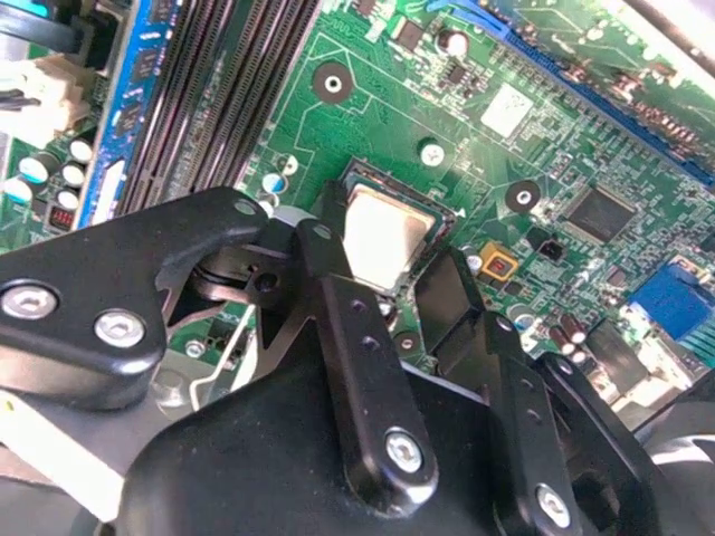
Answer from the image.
From where the picture was taken, the surface at (467, 357) is about twelve centimetres away.
From the lens, the surface at (505, 28) is about eleven centimetres away.
Measured in 3D, the distance from the surface at (467, 357) to the surface at (191, 169) is ten centimetres.
The camera is separated from the surface at (278, 345) by ten centimetres.
